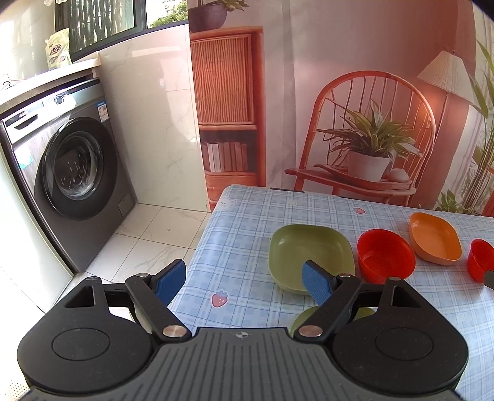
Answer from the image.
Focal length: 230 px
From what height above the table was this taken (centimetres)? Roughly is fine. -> 32 cm.
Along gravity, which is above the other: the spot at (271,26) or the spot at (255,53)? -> The spot at (271,26).
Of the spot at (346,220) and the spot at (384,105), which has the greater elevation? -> The spot at (384,105).
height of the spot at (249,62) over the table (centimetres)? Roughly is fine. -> 31 cm.
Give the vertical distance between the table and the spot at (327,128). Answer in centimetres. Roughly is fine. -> 13 cm.
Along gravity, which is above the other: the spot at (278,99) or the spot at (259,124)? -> The spot at (278,99).
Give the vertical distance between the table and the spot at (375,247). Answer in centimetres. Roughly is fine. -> 2 cm.
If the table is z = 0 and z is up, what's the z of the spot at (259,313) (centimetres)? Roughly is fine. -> 0 cm.
